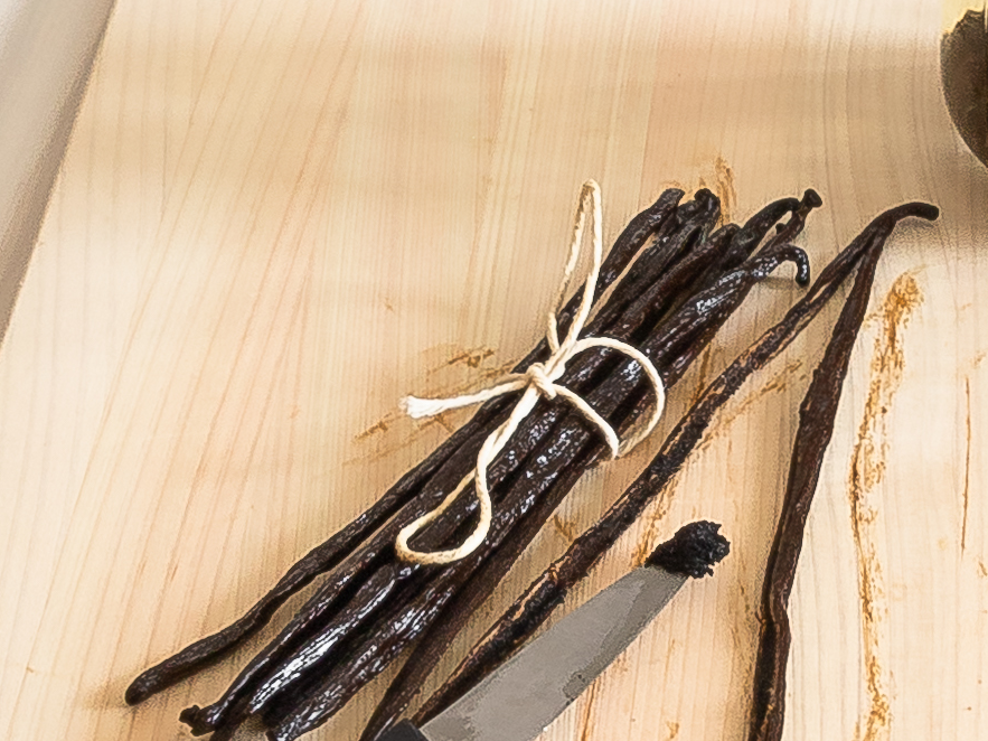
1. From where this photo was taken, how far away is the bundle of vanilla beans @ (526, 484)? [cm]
68.3
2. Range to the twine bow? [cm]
69.3
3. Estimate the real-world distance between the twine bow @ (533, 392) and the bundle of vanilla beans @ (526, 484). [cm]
2.0
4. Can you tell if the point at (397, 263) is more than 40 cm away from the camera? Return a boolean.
True
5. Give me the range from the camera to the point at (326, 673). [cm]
64.5
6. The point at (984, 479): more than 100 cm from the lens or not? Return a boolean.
False
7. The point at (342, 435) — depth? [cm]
70.2
